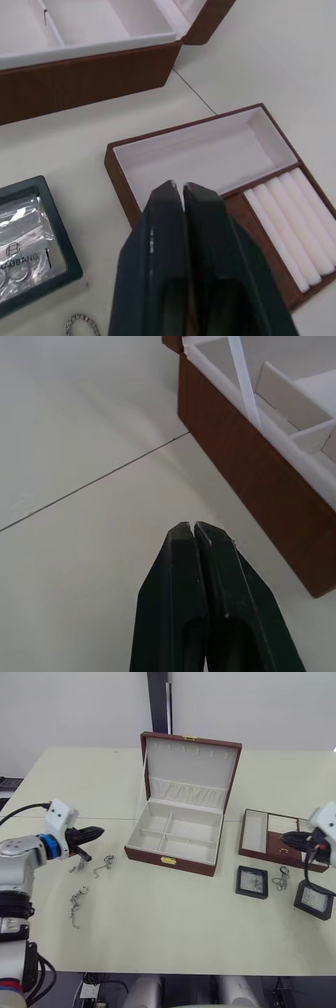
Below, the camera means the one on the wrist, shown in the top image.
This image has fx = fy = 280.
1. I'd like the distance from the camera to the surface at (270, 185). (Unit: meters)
0.225 meters
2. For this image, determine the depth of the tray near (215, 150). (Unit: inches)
9.8 inches
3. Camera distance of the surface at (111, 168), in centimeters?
19.6 centimeters
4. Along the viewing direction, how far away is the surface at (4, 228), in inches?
6.5 inches
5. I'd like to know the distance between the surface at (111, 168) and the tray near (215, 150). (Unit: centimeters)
10.1 centimeters
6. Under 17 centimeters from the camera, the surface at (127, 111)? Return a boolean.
False
